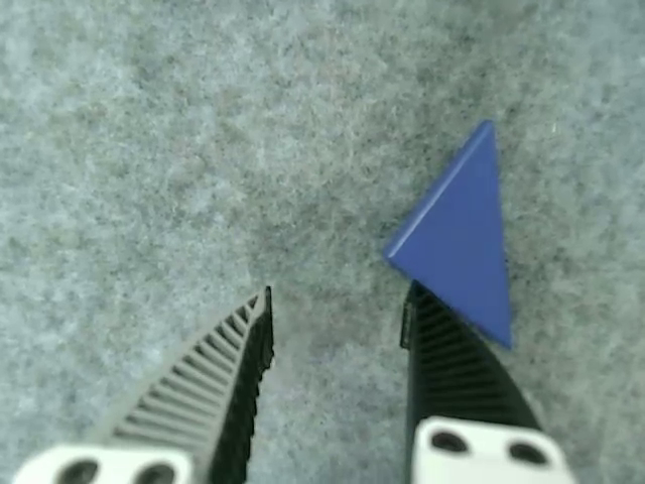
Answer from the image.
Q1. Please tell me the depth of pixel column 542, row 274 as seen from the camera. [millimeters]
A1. Estimated at 144 millimeters.

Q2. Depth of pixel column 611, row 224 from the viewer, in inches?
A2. The depth is 6 inches.

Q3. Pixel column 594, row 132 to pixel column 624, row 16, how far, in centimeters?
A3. Roughly 4 centimeters in a straight line.

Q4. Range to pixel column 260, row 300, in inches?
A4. Depth: 5 inches.

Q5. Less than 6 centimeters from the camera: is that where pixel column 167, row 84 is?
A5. nope

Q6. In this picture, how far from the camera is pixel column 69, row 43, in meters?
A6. Its depth is about 0.12 meters.

